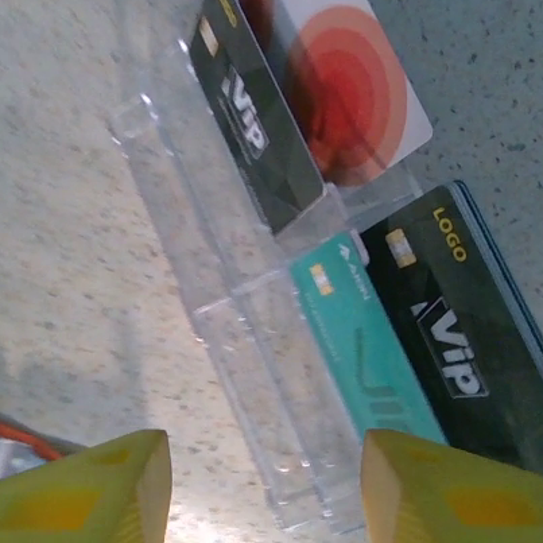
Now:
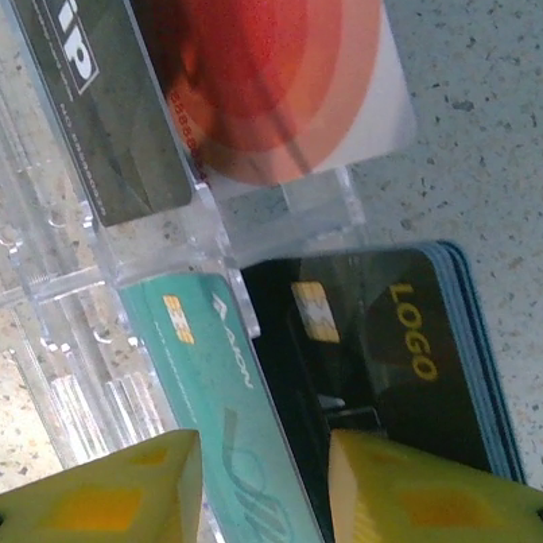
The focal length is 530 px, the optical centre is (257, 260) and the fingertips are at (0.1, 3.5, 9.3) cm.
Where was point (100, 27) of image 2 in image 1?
[269, 116]
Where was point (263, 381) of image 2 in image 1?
[376, 292]
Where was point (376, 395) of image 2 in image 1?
[441, 288]
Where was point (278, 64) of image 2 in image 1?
[362, 116]
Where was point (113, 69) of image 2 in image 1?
[277, 137]
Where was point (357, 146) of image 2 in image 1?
[406, 146]
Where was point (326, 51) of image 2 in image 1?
[383, 104]
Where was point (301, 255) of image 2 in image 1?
[387, 215]
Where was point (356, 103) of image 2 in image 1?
[402, 125]
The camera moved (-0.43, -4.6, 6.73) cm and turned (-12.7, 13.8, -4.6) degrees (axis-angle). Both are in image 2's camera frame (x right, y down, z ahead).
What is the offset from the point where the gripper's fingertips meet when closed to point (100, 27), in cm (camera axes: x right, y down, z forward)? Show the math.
Match in image 1: (269, 116)
Lens distortion: small
With the camera's turn undone = (269, 116) rotated by (12.7, -13.8, 4.6) degrees = (152, -30)
Shift in y = -30 - 27 = -57 px
Pixels from centre = -30 - 260 = -290 px
Depth = (focal length * move down - pixels from centre * move ahead) / shift = (530 * (-4.6) - (-290) * 6.73) / (-57) = (-2438 - (-1951.7)) / (-57) = -486.3 / (-57) = 8.5 cm
Right of the camera = (x - centre x) * depth / focal length = (100 - 257) * 8.5 / 530 = -2.5 cm
Down from the camera = (y - centre y) * depth / focal length = (27 - 260) * 8.5 / 530 = -3.7 cm
From the fingertips = (right, down, depth) - fingertips = (-2.5, -3.7, 8.5) - (0.1, 3.5, 9.3) = (-2.6, -7.2, -0.8) cm
Is that point where the fingertips would close? no
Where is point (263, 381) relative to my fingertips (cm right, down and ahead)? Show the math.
Match in image 1: (376, 292)
Lens distortion: small
With the camera's turn undone = (376, 292) rotated by (12.7, -13.8, 4.6) degrees = (248, 178)
Shift in y = 178 - 381 = -203 px
Pixels from centre = 178 - 260 = -82 px
Depth = (focal length * move down - pixels from centre * move ahead) / shift = (530 * (-4.6) - (-82) * 6.73) / (-203) = (-2438 - (-551.86)) / (-203) = -1886.14 / (-203) = 9.3 cm
Right of the camera = (x - centre x) * depth / focal length = (263 - 257) * 9.3 / 530 = 0.1 cm
Down from the camera = (y - centre y) * depth / focal length = (381 - 260) * 9.3 / 530 = 2.1 cm
From the fingertips = (right, down, depth) - fingertips = (0.1, 2.1, 9.3) - (0.1, 3.5, 9.3) = (0.0, -1.4, 0.0) cm
Is that point where the fingertips would close? maybe
